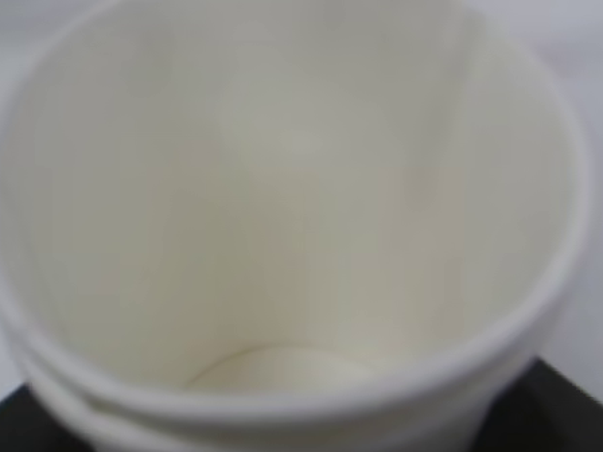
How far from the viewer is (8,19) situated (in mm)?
361

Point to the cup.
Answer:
[279,218]

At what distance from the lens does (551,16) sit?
36.3 centimetres

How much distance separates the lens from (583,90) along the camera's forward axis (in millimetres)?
318

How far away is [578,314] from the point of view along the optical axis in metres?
0.231

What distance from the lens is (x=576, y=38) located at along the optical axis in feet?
1.145

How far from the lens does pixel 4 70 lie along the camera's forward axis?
328 millimetres

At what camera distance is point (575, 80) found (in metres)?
0.324
